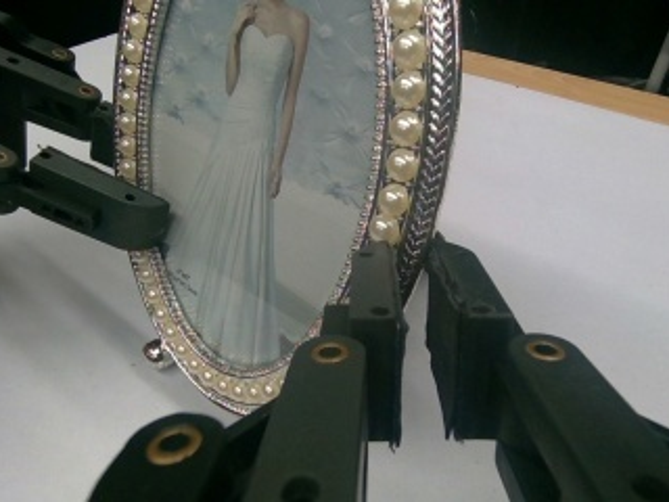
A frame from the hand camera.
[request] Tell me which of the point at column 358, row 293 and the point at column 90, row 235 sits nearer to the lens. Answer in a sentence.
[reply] The point at column 358, row 293 is nearer.
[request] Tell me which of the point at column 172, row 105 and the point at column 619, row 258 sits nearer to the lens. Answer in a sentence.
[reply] The point at column 172, row 105 is nearer.
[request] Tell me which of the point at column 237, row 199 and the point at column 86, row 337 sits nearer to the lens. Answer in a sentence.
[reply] The point at column 237, row 199 is nearer.
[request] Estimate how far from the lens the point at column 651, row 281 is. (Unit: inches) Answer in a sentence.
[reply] The depth is 8.0 inches.
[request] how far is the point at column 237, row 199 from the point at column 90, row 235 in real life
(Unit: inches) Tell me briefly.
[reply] ~2.1 inches
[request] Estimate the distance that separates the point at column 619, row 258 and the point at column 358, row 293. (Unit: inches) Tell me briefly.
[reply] Roughly 7.6 inches.
